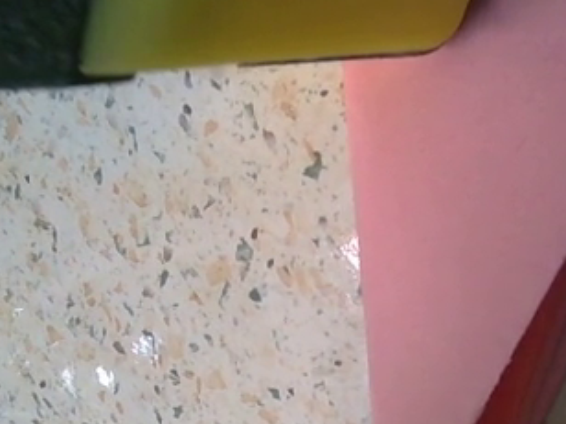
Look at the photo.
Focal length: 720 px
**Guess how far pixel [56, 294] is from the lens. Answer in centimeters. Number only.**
13.7

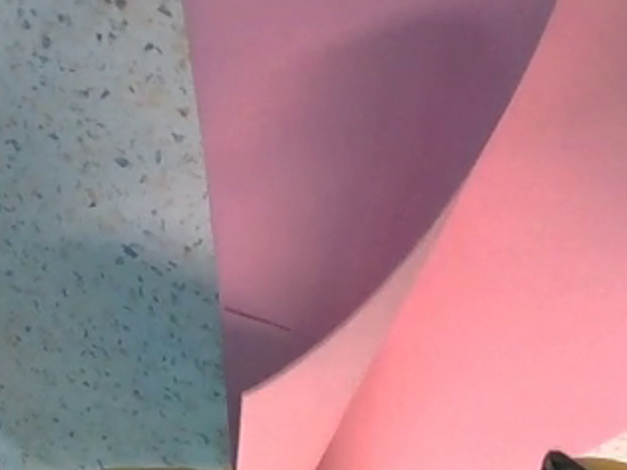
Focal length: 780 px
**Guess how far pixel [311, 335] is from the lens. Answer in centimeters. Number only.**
18.6

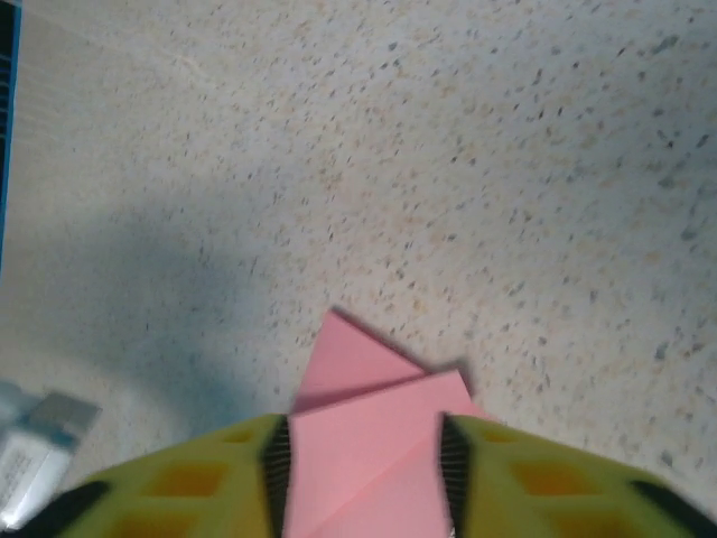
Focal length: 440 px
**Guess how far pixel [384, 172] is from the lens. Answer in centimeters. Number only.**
20.1

